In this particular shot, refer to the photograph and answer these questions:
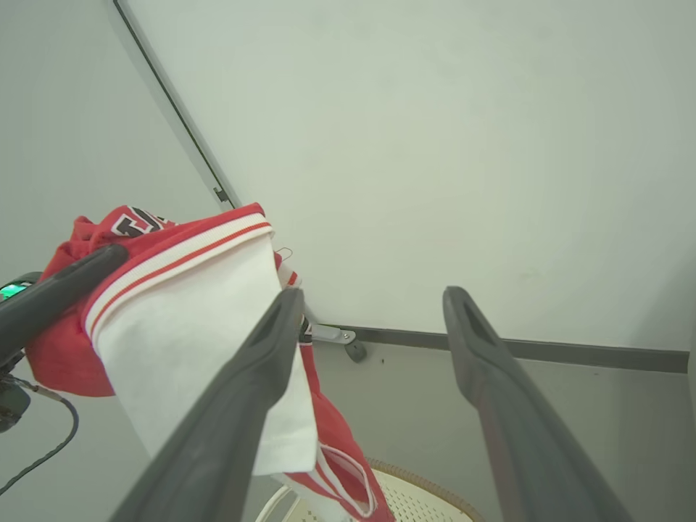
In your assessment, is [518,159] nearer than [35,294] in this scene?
No

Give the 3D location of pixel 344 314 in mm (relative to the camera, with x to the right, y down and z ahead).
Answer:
(-11, 144, 964)

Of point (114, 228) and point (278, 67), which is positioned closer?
point (114, 228)

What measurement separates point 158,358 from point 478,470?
0.580 m

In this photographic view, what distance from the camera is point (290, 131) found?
28.01 inches

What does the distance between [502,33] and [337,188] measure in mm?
387

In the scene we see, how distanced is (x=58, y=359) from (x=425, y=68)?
0.520m

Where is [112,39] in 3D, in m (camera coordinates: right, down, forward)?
(-0.462, -0.434, 0.753)

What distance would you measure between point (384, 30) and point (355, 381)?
2.348 ft

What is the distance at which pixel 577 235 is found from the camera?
50.4cm

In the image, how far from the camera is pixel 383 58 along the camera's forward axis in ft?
1.746

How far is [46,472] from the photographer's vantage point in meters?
0.683

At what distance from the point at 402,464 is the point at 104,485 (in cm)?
63.7

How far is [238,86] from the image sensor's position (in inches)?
28.27

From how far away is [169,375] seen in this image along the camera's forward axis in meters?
0.175

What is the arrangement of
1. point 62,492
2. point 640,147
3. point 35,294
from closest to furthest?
point 35,294
point 640,147
point 62,492

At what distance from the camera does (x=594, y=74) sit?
1.297 feet

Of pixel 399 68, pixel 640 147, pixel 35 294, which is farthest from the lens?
pixel 399 68

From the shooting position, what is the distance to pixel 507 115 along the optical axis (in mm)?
476

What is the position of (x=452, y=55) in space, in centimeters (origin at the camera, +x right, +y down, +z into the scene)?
(13.9, -27.6, 47.7)

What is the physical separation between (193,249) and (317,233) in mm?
648

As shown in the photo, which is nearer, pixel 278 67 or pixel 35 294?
pixel 35 294

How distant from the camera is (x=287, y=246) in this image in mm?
921
